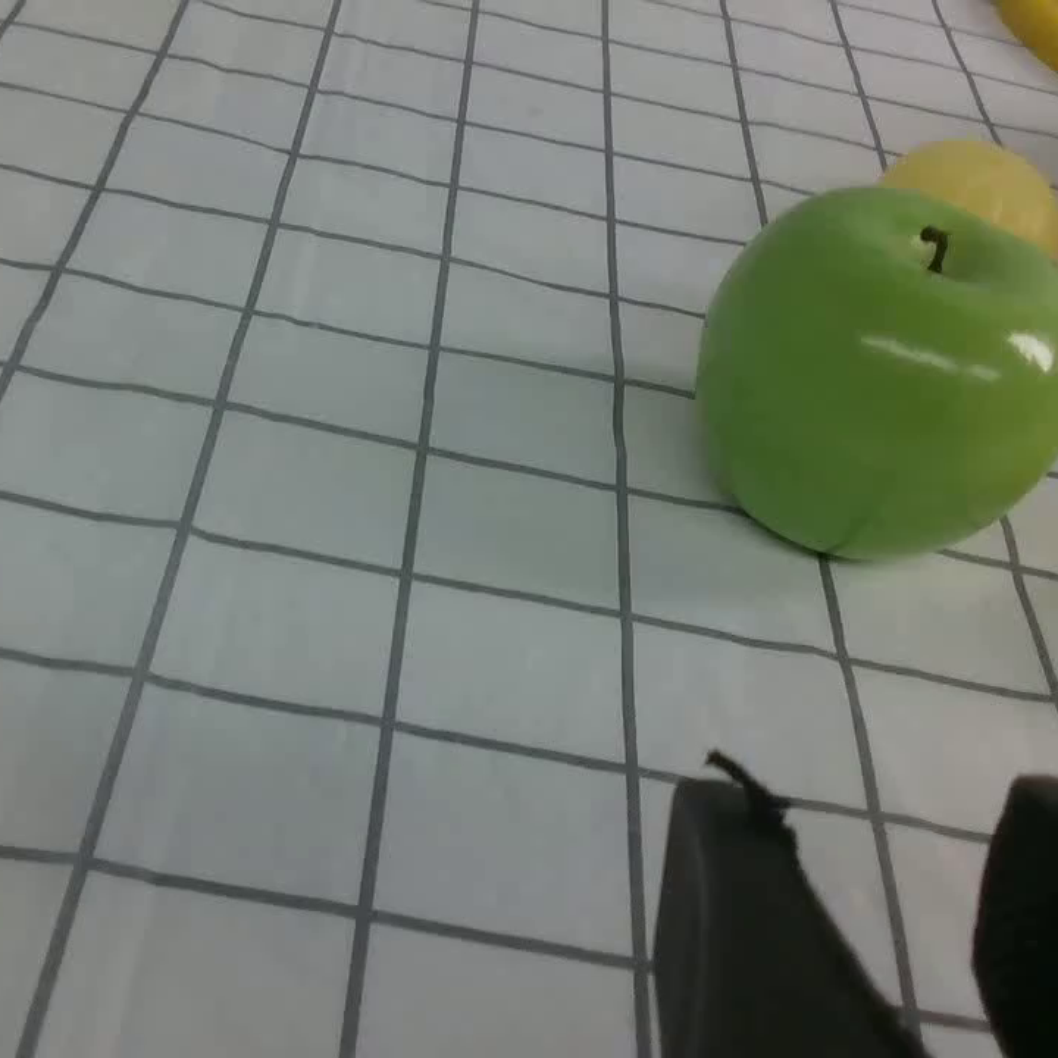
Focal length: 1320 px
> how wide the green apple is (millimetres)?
About 75mm
